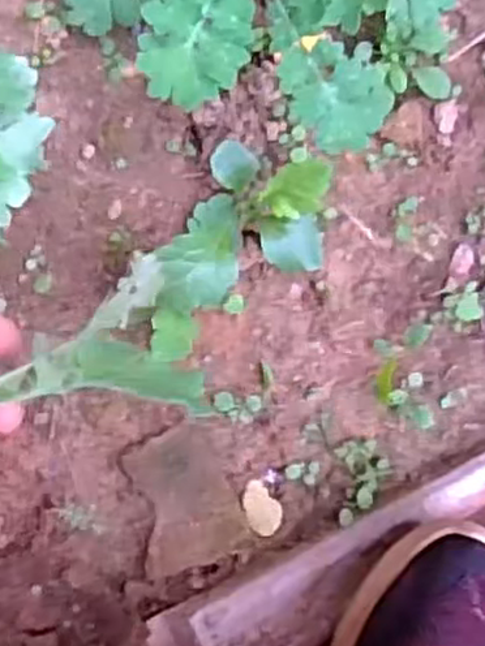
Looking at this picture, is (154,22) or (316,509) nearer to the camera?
(154,22)

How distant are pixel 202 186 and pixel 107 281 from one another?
7.2cm

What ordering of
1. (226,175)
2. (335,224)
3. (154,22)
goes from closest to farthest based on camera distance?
(154,22) → (226,175) → (335,224)

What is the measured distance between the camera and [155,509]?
481mm

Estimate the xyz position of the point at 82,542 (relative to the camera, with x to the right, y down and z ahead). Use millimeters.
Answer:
(-88, 119, 477)

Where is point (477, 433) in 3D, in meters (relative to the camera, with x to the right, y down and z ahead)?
(0.135, 0.062, 0.508)

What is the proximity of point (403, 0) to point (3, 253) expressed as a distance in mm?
242

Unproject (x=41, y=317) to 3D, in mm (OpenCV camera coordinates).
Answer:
(-107, -3, 449)

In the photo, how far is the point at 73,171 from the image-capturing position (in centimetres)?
43.2

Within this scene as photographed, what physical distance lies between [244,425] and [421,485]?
0.11m

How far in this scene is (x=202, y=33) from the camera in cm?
34.6

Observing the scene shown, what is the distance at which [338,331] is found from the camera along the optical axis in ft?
1.59

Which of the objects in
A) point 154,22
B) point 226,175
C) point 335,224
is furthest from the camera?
point 335,224

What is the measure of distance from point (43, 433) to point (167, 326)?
0.324 feet

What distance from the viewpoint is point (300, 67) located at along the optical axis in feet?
1.23

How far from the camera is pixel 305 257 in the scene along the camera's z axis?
1.429ft

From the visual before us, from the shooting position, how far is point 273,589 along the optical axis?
47.7 cm

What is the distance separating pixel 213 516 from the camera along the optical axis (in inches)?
18.97

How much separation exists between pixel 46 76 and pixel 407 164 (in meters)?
0.20

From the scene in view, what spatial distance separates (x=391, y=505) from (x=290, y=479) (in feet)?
0.19

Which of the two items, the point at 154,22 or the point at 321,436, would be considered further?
the point at 321,436

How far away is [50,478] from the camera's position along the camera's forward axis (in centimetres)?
47.1

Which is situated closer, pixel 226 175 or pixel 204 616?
pixel 226 175
